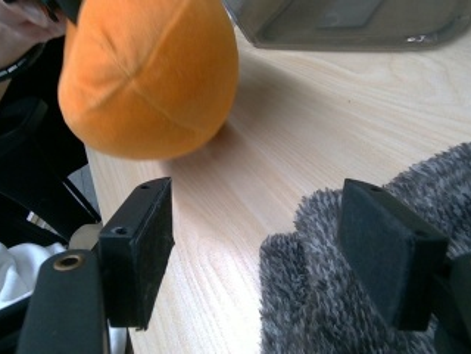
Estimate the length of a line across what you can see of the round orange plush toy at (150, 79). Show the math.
Actual size ≈ 9.9 cm
Edges: (61, 79), (236, 79)
Apparent size = 236 − 61 = 175 px
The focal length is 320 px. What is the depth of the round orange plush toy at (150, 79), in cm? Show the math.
Distance = focal length × actual size ÷ apparent size = 320 × 9.9 ÷ 175 = 18.1 cm
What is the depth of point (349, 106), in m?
0.214
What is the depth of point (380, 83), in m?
0.213
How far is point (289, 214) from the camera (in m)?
0.189
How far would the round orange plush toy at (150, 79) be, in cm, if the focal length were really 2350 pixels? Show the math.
Distance = focal length × actual size ÷ apparent size = 2350 × 9.9 ÷ 175 = 132.9 cm
